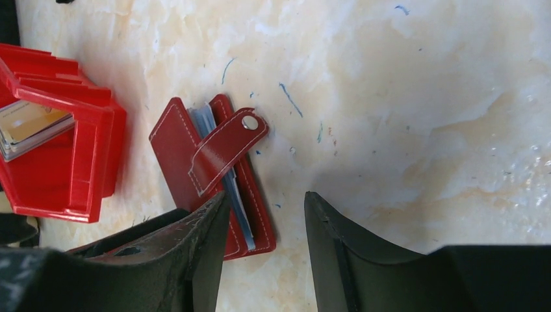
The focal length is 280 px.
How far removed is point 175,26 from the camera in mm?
213

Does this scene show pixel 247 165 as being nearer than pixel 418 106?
No

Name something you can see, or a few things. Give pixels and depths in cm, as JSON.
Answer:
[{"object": "credit cards", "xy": [26, 127], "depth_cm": 26.6}, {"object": "red bin", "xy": [85, 163], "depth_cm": 24.9}]

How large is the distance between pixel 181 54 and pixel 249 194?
122mm

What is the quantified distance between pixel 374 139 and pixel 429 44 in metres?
0.04

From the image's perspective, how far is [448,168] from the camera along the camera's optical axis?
0.371ft

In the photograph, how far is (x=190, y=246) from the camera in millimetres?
81

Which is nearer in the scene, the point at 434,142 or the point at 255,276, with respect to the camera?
the point at 434,142

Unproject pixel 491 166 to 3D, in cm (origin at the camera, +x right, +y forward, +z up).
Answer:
(8.1, 10.5, -0.3)

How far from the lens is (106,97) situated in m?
0.27

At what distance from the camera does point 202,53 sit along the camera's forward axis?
0.20 meters

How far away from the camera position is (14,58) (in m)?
0.27

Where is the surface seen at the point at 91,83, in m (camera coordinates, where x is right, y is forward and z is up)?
(-0.203, 0.306, 0.082)

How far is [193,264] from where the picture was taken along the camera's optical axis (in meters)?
0.08

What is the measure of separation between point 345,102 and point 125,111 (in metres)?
0.22

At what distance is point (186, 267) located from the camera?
7.6 centimetres

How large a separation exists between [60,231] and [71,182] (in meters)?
0.26

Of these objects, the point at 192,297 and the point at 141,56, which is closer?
the point at 192,297
